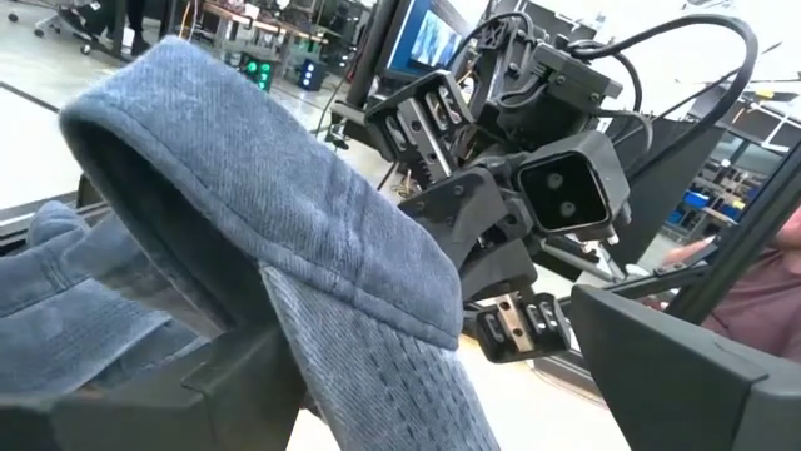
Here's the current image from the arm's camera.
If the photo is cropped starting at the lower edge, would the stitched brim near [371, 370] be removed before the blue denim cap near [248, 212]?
Yes.
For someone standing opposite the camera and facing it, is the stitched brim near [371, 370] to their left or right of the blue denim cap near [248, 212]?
Left.
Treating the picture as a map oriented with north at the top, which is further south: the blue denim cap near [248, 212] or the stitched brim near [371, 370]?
The stitched brim.
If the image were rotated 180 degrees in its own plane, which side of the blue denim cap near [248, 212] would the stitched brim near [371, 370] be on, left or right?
Left.
